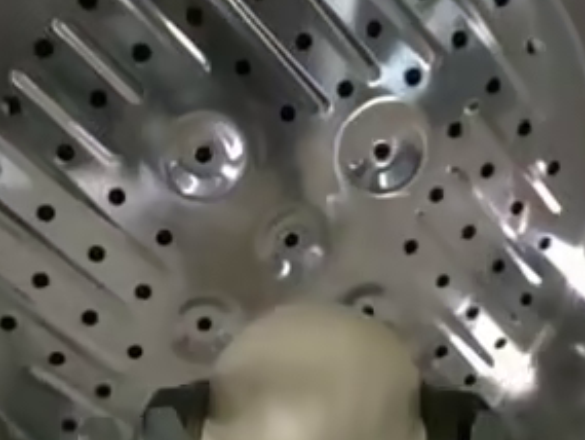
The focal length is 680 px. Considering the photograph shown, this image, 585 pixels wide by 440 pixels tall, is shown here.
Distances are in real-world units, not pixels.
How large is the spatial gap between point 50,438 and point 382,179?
0.180 metres

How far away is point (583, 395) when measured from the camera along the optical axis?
0.979ft

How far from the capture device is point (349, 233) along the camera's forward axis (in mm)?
288

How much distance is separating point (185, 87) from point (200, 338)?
0.108m

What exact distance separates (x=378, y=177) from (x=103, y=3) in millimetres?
124

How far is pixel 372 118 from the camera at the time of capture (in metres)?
0.271

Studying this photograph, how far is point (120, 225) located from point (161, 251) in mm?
20

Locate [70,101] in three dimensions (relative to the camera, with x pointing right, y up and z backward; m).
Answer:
(-0.080, 0.042, -0.244)

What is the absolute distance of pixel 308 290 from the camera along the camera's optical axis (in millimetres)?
294

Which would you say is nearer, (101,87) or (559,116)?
(101,87)

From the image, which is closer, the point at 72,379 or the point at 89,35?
the point at 89,35

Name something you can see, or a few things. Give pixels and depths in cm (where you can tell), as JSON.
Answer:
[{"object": "bun", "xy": [306, 385]}, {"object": "perforated tray", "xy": [296, 190], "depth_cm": 27.5}]

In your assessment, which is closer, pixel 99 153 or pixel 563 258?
pixel 99 153

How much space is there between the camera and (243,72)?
253 millimetres

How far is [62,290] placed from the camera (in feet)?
0.883

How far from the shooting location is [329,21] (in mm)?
254

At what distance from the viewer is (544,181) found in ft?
0.992

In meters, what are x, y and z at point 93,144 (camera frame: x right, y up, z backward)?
(-0.074, 0.027, -0.252)
